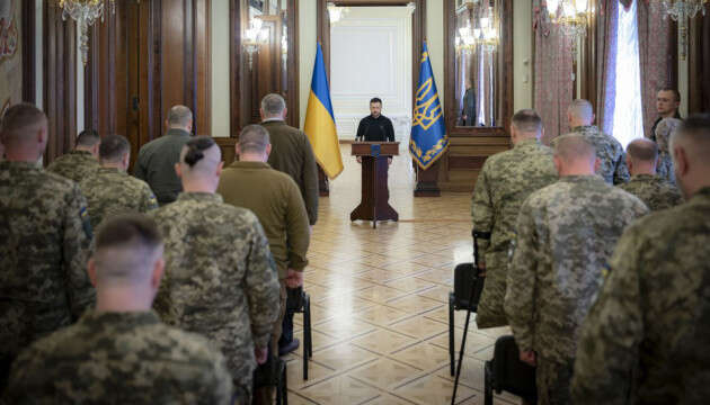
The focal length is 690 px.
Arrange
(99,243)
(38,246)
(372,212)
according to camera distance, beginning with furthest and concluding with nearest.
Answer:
(372,212)
(38,246)
(99,243)

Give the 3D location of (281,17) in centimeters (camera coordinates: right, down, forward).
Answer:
(-128, -320, 1193)

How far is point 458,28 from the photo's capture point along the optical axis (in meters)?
12.1

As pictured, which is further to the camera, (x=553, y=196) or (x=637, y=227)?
(x=553, y=196)

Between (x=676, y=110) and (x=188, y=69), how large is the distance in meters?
6.51

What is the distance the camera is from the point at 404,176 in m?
15.4

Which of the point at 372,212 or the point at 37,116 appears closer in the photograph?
the point at 37,116

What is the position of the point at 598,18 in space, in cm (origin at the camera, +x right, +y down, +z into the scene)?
(288, -217, 814)

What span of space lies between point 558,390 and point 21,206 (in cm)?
197

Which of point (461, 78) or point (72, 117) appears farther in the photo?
point (461, 78)

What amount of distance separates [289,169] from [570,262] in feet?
7.48

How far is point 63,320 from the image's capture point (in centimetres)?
243

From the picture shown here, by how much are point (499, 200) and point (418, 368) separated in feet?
3.46

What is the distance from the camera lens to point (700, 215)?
1.53 m

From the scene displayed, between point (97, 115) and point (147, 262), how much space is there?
5.66m

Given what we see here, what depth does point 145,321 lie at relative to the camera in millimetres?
1365

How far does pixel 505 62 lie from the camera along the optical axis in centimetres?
1206

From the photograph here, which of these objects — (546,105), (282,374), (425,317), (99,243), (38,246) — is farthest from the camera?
(546,105)

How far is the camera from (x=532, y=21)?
1167 cm

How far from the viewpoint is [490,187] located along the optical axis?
3.53 m

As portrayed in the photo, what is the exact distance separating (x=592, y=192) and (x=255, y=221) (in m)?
1.18

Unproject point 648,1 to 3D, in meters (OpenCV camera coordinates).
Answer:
(2.79, -1.91, 6.56)

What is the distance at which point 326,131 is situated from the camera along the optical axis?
403 inches
